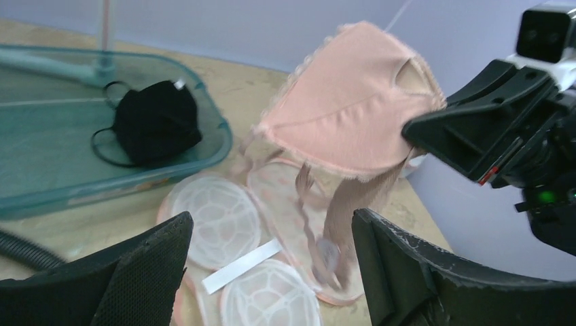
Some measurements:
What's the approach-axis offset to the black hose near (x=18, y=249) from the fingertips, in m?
roughly 0.065 m
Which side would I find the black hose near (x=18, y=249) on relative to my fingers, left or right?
left
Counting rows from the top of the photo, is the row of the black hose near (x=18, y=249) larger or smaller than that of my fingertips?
larger
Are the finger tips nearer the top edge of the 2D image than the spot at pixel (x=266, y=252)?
yes
